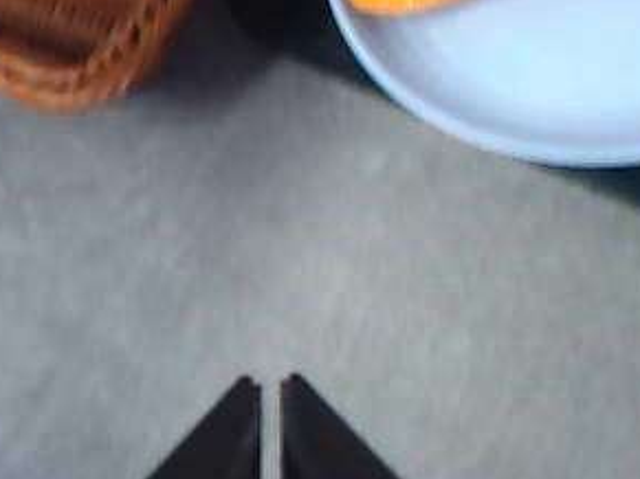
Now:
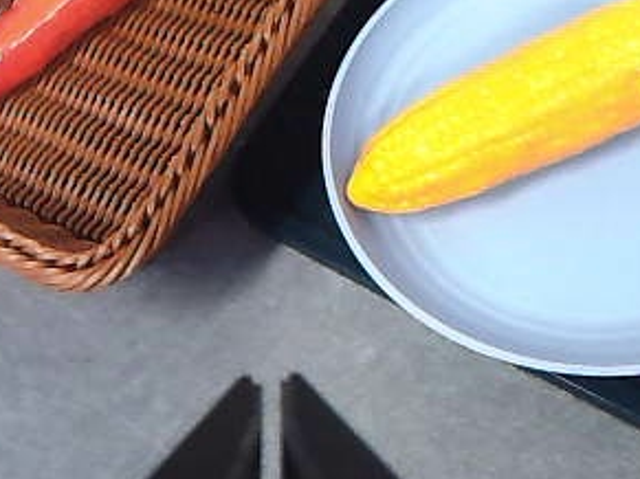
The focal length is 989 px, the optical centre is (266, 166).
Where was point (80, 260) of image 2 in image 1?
[71, 79]
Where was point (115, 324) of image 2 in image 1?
[116, 148]
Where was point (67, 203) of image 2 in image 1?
[54, 23]
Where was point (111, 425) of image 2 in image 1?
[119, 248]
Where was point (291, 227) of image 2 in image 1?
[290, 35]
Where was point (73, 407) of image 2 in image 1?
[80, 234]
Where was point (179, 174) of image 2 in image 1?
out of view
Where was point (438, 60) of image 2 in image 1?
out of view
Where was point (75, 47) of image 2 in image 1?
out of view
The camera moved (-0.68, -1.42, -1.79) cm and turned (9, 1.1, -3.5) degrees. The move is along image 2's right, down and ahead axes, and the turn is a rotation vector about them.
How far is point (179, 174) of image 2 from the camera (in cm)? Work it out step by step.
Match in image 1: out of view, so can't triangulate
Depth ~ 36.3 cm
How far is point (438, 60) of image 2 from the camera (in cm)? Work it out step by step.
Match in image 1: out of view, so can't triangulate
Depth ~ 41.6 cm
